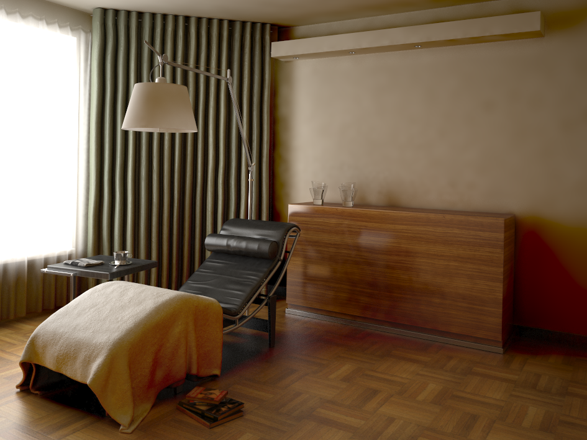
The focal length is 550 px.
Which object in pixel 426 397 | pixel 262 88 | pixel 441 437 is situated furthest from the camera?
pixel 262 88

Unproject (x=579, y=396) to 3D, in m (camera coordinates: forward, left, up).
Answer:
(3.08, -1.54, -0.95)

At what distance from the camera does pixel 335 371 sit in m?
3.36

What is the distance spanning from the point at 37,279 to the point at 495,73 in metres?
3.81

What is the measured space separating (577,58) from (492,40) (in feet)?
1.91

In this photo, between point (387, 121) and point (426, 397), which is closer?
point (426, 397)

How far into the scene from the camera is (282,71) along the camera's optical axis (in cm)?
494

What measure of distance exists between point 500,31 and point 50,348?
343cm

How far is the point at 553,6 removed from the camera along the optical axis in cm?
375

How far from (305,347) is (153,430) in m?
1.37

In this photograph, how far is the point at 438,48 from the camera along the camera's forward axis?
13.8 ft

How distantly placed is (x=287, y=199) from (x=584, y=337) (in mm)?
2546

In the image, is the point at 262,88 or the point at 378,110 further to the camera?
the point at 262,88

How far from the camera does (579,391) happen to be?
3.16 meters

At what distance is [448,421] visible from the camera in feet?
9.05

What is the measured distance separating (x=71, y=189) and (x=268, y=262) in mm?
1869

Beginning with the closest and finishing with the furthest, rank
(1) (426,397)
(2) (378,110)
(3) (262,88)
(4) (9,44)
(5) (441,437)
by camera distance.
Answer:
(5) (441,437) → (1) (426,397) → (4) (9,44) → (2) (378,110) → (3) (262,88)

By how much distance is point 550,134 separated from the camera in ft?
12.6

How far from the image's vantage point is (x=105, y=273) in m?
3.47

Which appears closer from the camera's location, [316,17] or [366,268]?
[366,268]

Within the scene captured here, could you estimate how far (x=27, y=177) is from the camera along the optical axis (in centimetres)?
409

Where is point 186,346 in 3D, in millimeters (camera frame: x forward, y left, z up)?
(2967, 566, -662)

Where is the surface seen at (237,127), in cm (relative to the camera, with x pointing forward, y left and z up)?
(475, 49, 81)
